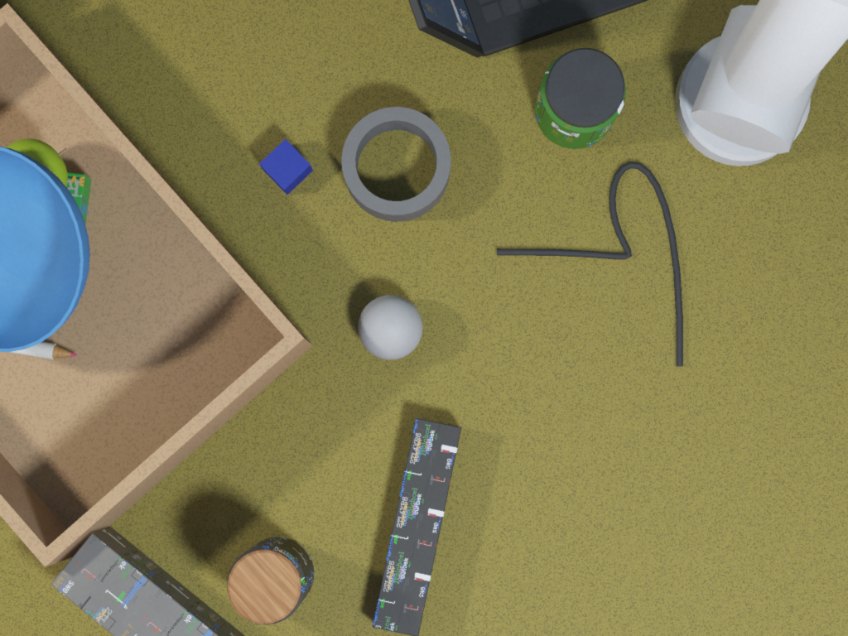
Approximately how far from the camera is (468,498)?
153.5 centimetres

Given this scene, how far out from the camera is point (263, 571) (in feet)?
4.558

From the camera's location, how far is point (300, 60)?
5.133ft

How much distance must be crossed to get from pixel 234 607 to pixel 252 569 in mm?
36

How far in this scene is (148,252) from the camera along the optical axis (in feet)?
5.081

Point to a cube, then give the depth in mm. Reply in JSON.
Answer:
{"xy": [286, 166], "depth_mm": 1523}

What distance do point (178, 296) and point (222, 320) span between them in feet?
0.158

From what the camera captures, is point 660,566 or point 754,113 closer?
point 754,113

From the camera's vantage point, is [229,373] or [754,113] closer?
[754,113]

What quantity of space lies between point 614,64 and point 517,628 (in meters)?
0.531

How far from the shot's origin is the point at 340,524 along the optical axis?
5.031ft

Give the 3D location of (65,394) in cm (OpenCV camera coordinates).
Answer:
(-34.0, 7.3, 153.9)

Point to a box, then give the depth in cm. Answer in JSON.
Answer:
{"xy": [416, 527], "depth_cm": 149.4}

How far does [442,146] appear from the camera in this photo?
4.955 feet

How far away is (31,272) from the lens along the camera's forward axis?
4.823 feet

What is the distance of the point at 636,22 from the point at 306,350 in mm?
448

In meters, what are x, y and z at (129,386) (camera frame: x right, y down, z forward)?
(-0.279, 0.065, 1.540)

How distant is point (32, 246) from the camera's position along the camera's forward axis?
1464mm
